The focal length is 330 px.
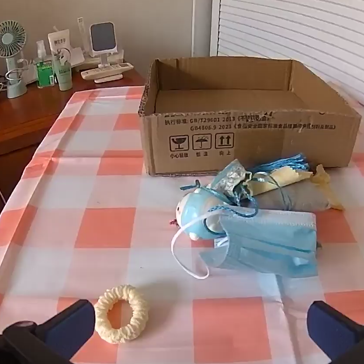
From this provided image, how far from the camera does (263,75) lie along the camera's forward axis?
545 millimetres

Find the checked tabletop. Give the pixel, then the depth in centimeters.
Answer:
(118, 238), 29.8 centimeters

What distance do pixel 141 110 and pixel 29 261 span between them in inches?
7.41

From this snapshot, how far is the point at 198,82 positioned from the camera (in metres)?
0.550

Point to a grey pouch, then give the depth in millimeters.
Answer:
(297, 199), 278 millimeters

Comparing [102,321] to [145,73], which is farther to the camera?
[145,73]

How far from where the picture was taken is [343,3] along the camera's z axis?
560mm

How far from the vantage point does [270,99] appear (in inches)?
20.71

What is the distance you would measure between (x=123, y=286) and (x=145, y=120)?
16.8cm

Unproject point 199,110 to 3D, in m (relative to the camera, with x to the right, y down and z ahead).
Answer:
(0.025, -0.109, 0.486)

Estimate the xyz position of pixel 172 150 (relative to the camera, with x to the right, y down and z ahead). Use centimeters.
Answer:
(-1.1, -3.4, 35.0)

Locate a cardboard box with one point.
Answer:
(249,138)

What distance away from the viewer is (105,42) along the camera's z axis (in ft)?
2.570

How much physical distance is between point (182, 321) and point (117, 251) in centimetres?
9.3

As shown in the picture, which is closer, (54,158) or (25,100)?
(54,158)

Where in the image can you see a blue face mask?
(266, 247)

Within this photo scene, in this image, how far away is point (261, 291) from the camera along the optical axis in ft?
0.802

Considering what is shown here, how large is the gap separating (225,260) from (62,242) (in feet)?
0.548

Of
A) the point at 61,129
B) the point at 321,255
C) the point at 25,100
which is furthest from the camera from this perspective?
the point at 25,100

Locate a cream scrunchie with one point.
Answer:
(122,319)

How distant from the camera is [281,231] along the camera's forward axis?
24.6cm

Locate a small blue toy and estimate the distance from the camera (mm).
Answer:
(196, 216), 264 mm

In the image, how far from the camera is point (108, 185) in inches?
14.28
